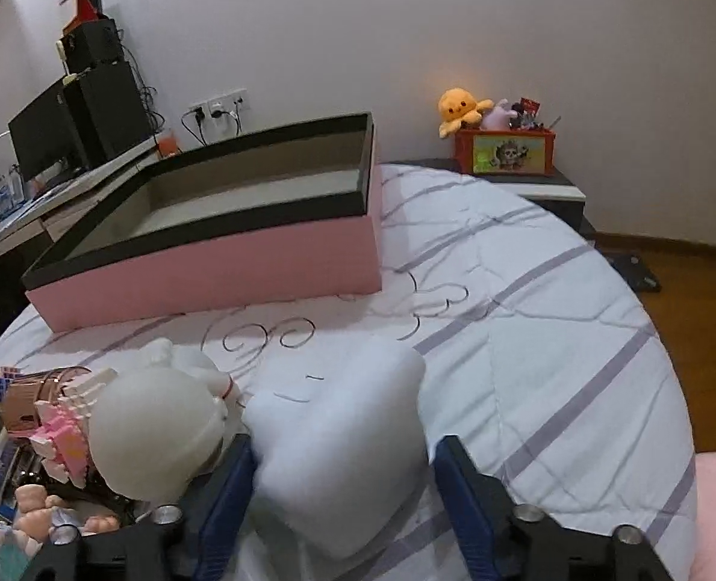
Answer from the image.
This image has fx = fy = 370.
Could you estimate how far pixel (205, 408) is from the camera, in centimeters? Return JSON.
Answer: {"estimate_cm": 9.8}
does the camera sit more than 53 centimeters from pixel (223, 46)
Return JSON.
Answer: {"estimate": true}
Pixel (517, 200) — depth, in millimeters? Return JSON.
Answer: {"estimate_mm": 269}
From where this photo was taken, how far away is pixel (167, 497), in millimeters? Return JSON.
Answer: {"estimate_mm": 88}
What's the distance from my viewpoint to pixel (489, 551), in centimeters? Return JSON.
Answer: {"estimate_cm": 6.0}
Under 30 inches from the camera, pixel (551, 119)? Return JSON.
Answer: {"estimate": false}
